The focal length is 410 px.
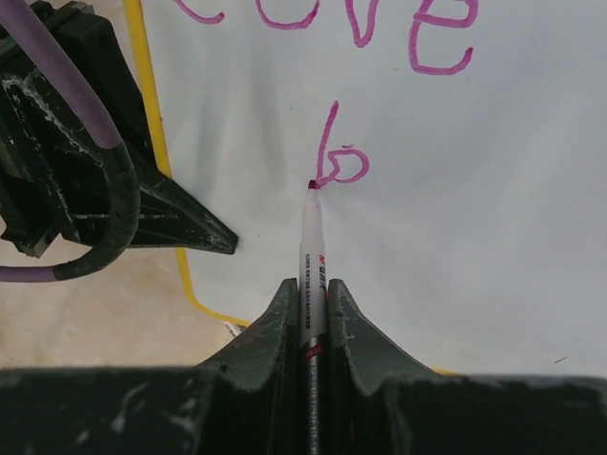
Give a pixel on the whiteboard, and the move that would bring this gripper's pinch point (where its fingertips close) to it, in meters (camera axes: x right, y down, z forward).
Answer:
(533, 189), offset (0.090, -0.037, 0.015)

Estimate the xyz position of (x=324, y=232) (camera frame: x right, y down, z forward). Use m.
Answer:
(0.011, 0.003, 0.212)

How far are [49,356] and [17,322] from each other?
3.6 cm

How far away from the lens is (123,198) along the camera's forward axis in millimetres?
133

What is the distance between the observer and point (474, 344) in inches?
9.94

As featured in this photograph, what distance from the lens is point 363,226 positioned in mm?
202

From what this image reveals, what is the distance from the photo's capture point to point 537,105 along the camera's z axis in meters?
0.139

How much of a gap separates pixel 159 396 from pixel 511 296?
0.723 ft

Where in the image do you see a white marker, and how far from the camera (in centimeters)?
[310,236], 15.7 centimeters

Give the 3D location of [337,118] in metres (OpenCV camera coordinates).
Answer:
(0.014, -0.043, 0.162)

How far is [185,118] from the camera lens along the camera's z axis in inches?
7.07

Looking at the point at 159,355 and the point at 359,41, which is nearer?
the point at 359,41

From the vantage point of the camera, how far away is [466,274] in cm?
20.9

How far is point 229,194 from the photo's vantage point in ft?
0.684

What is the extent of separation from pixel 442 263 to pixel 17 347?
324mm

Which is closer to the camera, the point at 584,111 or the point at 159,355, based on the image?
the point at 584,111

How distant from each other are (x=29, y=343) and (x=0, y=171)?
0.669 ft

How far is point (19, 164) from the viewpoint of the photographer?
0.564 feet

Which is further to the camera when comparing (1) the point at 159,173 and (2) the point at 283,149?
(1) the point at 159,173
